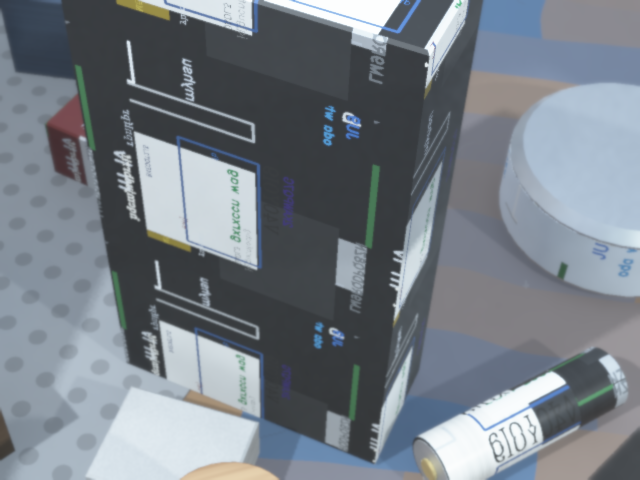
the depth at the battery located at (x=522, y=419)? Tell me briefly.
Close to 33 cm.
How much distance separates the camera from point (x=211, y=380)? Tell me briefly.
Around 35 cm.
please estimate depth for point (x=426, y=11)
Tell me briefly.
Approximately 23 cm.
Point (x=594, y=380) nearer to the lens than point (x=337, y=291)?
Nope
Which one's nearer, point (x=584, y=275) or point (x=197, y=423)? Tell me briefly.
Point (x=197, y=423), it seems.
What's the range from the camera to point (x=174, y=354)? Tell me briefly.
Its depth is about 35 cm.
